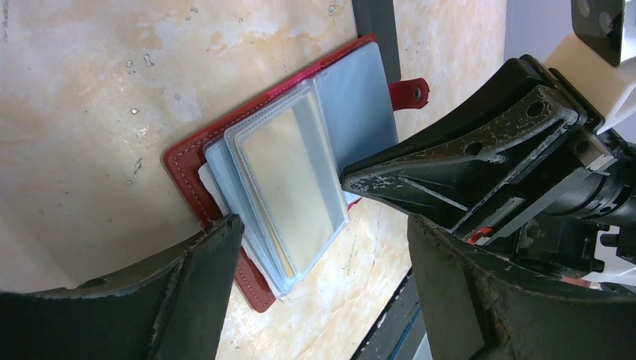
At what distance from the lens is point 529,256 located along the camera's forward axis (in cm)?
37.6

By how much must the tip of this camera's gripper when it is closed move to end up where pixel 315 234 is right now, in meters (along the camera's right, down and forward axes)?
(-0.005, 0.013, 0.041)

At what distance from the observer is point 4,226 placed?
0.306 feet

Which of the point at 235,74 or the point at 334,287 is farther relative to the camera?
the point at 334,287

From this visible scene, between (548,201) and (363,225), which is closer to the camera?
(548,201)

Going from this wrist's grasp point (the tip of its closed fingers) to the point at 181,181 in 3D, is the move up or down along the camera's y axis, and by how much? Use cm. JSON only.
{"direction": "up", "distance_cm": 1.9}

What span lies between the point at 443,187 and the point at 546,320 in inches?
5.86

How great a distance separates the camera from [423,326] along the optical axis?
0.401 metres

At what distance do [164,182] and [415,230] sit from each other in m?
0.104

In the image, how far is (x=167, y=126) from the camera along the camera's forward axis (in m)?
0.125

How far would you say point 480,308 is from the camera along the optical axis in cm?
8.1

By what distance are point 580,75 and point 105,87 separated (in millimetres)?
212

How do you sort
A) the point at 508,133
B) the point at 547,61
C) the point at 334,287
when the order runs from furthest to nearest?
the point at 334,287, the point at 547,61, the point at 508,133

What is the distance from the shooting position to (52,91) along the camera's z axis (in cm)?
9.7

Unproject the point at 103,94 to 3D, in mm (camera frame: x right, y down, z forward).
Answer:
(-73, -29, 107)

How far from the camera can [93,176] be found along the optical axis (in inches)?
4.27

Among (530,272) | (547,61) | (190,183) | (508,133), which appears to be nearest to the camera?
(530,272)

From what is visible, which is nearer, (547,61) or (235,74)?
(235,74)

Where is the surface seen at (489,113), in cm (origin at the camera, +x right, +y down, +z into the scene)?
(9.2, -3.7, 17.8)

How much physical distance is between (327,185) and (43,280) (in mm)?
132

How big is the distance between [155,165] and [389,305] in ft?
0.901

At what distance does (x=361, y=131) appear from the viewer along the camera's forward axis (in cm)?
21.7

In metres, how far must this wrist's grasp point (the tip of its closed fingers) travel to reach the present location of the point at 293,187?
0.032

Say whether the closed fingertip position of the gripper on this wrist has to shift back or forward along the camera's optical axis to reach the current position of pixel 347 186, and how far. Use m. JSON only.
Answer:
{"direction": "forward", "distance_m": 0.055}

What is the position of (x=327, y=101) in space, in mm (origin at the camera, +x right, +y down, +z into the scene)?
(2, -45, 188)

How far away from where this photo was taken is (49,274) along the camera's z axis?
103mm

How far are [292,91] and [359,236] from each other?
0.136 meters
